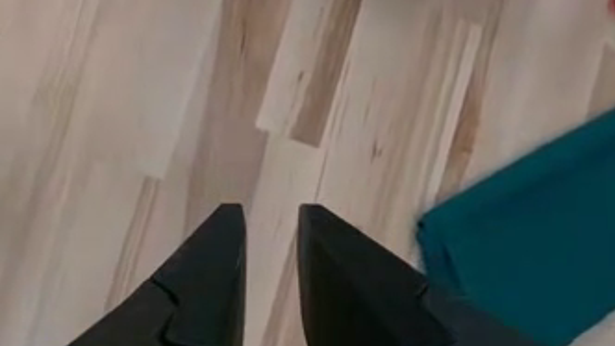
Estimate the camera's range to the spot at pixel (x=462, y=308). A rough figure will do.
=> 3 inches
The spot at pixel (x=236, y=100): less than 40 inches from camera? Write 1 for yes and 0 for no.
=> 1
At what distance from the camera does the spot at pixel (x=434, y=200) appear? A rough figure will do.
=> 16 inches
Report the depth value at the spot at pixel (x=493, y=302). A rough figure will do.
=> 16 inches
So how far away from us is the spot at pixel (x=597, y=269) in this picture? A rough figure will do.
=> 17 inches
I'd like the distance from the camera to the spot at pixel (x=462, y=222). A rough figure will do.
=> 16 inches
What is the depth value of the spot at pixel (x=23, y=74)? A rough figure will do.
=> 13 inches
Estimate how far the spot at pixel (x=462, y=308) lies from the spot at pixel (x=597, y=269) in the physical scene. A rough figure will do.
=> 16 inches
